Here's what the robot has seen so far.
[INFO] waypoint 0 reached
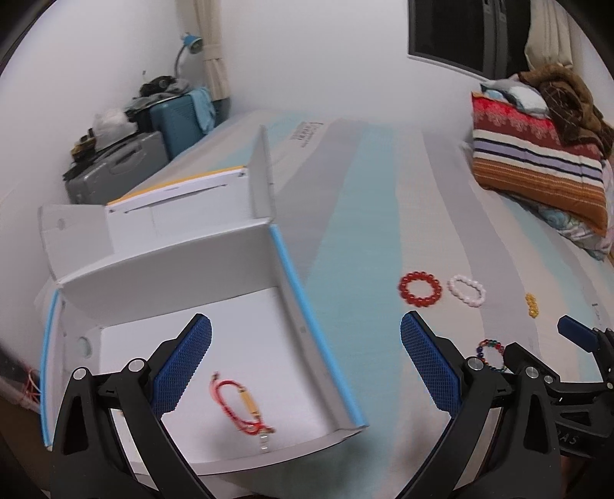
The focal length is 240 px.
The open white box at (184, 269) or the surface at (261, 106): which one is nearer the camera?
the open white box at (184, 269)
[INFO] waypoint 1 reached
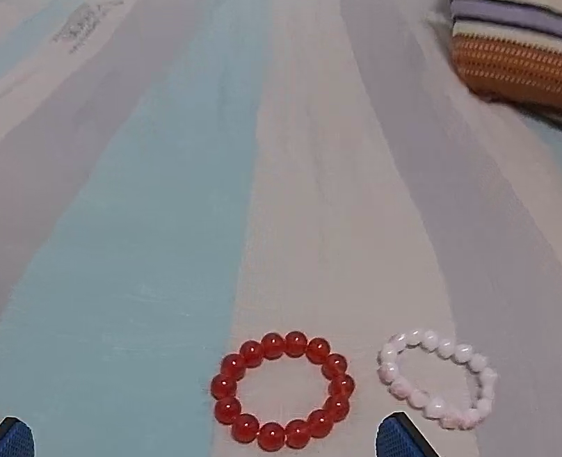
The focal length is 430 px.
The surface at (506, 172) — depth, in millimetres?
roughly 472 mm
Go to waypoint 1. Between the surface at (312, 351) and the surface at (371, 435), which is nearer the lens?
the surface at (371, 435)
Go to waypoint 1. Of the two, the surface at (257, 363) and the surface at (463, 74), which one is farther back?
the surface at (463, 74)
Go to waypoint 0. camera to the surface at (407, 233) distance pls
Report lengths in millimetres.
roughly 459 mm
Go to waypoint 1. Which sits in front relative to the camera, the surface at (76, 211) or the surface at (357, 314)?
the surface at (357, 314)
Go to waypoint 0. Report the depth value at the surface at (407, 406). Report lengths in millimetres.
roughly 218 mm
